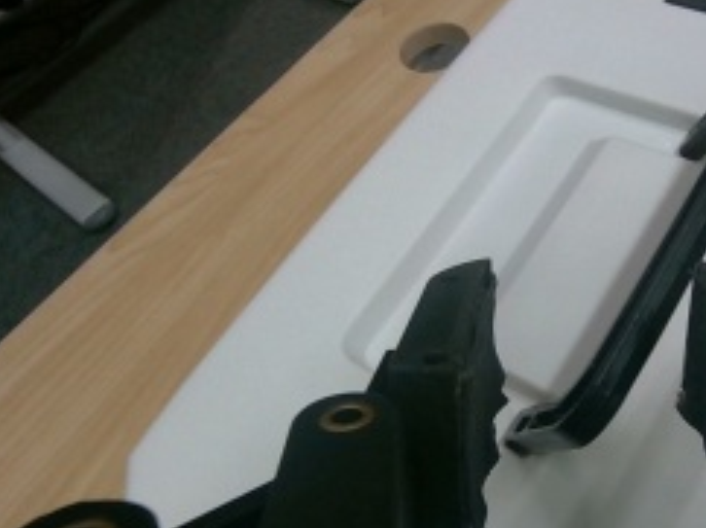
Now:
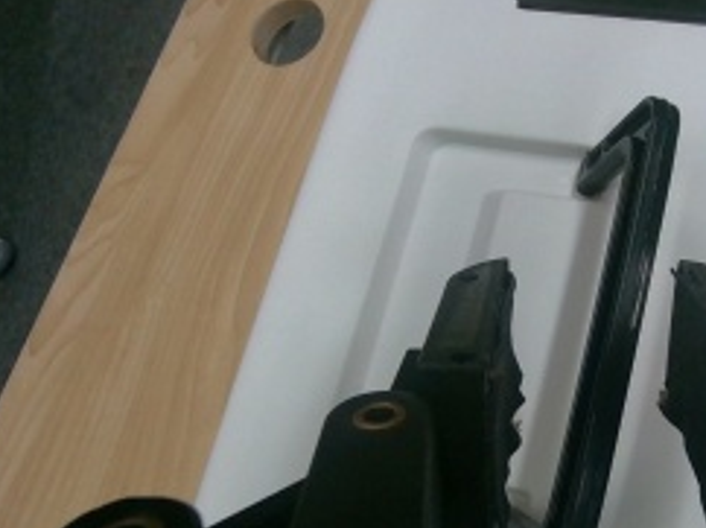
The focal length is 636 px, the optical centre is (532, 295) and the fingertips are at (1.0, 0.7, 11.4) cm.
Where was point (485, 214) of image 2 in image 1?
[583, 158]
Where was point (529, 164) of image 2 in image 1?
[639, 126]
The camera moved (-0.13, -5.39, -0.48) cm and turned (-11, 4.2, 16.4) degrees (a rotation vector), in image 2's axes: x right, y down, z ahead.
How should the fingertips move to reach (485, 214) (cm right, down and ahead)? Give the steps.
In image 1: (583, 158)
Lens distortion: small
Without the rotation = (583, 158) rotated by (11, -4.2, -16.4) degrees = (477, 22)
Disparity in y = 22 - 214 = -192 px
Pixels from centre = 22 - 295 = -273 px
Depth = (focal length · move down - pixels from centre · move ahead) / disparity = (636 · (-5.39) - (-273) · (-0.48)) / (-192) = (-3428.04 - 131.04) / (-192) = -3559.08 / (-192) = 18.5 cm
Right of the camera = (x - centre x) · depth / focal length = (485 - 532) · 18.5 / 636 = -1.4 cm
Down from the camera = (y - centre y) · depth / focal length = (214 - 295) · 18.5 / 636 = -2.4 cm
From the fingertips = (right, down, depth) - fingertips = (-1.4, -2.4, 18.5) - (1.0, 0.7, 11.4) = (-2.4, -3.1, 7.1) cm
Between the fingers? no
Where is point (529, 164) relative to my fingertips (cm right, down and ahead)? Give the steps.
In image 1: (639, 126)
Lens distortion: small
Without the rotation = (639, 126) rotated by (11, -4.2, -16.4) degrees = (525, -29)
Disparity in y = -29 - 164 = -193 px
Pixels from centre = -29 - 295 = -324 px
Depth = (focal length · move down - pixels from centre · move ahead) / disparity = (636 · (-5.39) - (-324) · (-0.48)) / (-193) = (-3428.04 - 155.52) / (-193) = -3583.56 / (-193) = 18.6 cm
Right of the camera = (x - centre x) · depth / focal length = (529 - 532) · 18.6 / 636 = -0.1 cm
Down from the camera = (y - centre y) · depth / focal length = (164 - 295) · 18.6 / 636 = -3.8 cm
From the fingertips = (right, down, depth) - fingertips = (-0.1, -3.8, 18.6) - (1.0, 0.7, 11.4) = (-1.1, -4.5, 7.2) cm
Between the fingers? no
